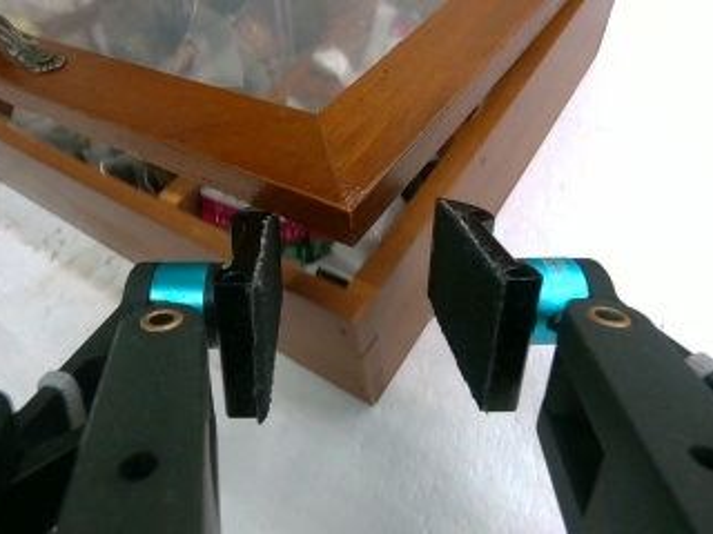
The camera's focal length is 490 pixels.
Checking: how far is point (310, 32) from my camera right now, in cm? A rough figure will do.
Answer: 17 cm.
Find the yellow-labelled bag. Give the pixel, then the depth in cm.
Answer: Not in view.
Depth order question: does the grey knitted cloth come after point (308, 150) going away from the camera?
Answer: Grey knitted cloth not found.
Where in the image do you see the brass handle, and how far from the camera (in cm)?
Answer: (3, 41), 15 cm
